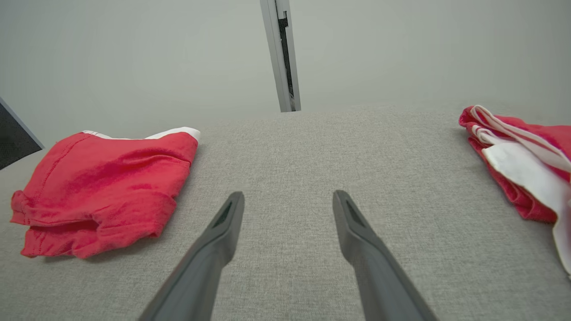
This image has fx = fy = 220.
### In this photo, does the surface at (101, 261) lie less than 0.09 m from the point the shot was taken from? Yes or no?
No

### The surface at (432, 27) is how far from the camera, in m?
Approximately 0.529 m

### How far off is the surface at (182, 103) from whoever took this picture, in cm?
Approximately 69.7 cm

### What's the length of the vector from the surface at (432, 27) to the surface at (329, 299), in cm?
Approximately 68.5 cm

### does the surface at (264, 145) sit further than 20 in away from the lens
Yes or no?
No

